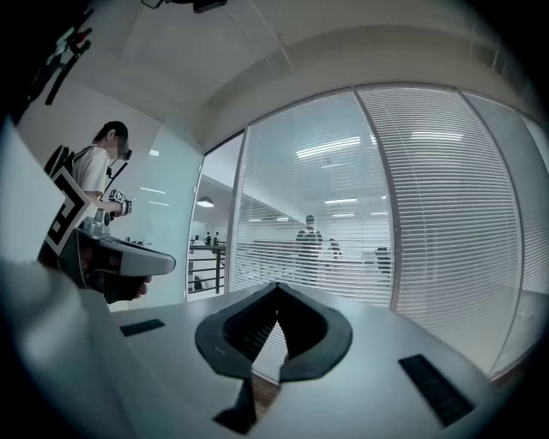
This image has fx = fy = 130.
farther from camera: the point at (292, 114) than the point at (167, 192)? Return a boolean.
False
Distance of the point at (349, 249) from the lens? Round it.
53 cm
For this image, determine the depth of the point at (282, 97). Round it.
98 cm
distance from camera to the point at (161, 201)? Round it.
116 cm
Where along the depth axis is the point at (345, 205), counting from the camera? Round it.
58 cm
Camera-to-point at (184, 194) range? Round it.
138 cm
